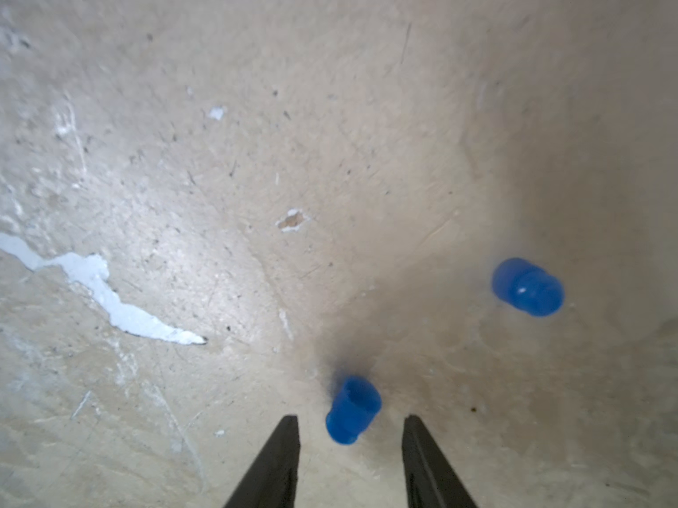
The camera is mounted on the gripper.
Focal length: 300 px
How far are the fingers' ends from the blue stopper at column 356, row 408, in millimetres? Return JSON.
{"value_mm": 12}
